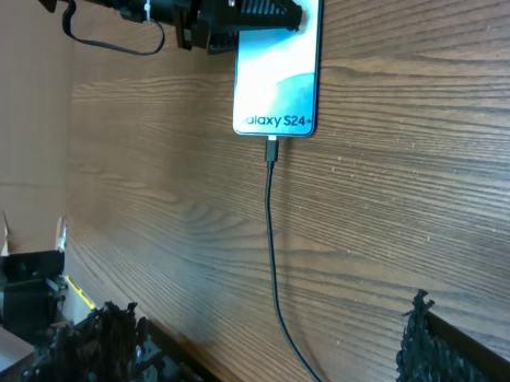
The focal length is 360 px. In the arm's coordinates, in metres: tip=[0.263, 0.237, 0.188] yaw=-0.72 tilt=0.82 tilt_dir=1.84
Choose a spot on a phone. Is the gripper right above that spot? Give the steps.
Phone: at (277, 78)
Spot straight below the gripper: (466, 244)
Offset right in the picture: about -0.161 m
Offset up in the picture: about 0.144 m
Picture right, in the arm's axes = (cos(yaw), sin(yaw)) = (cos(-0.72), sin(-0.72)) = (0.752, -0.659)
Picture up, in the arm's axes = (-sin(yaw), cos(yaw)) = (0.659, 0.752)
Move = offset right * picture right + offset up * picture up = -0.161 * (0.752, -0.659) + 0.144 * (0.659, 0.752) = (-0.026, 0.214) m
Goal = tip + move = (0.263, 0.237) + (-0.026, 0.214) = (0.237, 0.451) m
Distance to move = sqrt((-0.026)^2 + 0.214^2) = 0.216 m
Lined up (within 0.02 m)? 0.216 >= 0.02, so no
